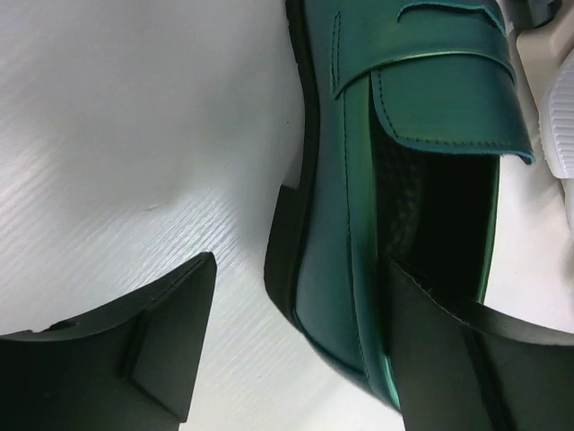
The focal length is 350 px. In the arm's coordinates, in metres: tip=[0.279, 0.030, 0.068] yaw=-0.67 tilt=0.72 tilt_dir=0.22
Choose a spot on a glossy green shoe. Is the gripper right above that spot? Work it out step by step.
Glossy green shoe: pixel (413, 116)
Where the gripper would land: (248, 223)
Gap right in the picture ≈ 0.024 m
Gap up in the picture ≈ 0.060 m
Picture right, in the arm's axes = (cos(yaw), sin(yaw)) = (cos(-0.67), sin(-0.67)) = (0.784, -0.621)
Picture up, in the arm's axes = (-sin(yaw), cos(yaw)) = (0.621, 0.784)
Move = gap right × picture right + gap up × picture up = 0.024 × (0.784, -0.621) + 0.060 × (0.621, 0.784) = (0.056, 0.032) m
New position = tip + move = (0.279, 0.030) + (0.056, 0.032) = (0.335, 0.062) m
Length of the move = √(0.056² + 0.032²) = 0.064 m
Lined up (within 0.02 m)? 0.064 ≥ 0.02, so no
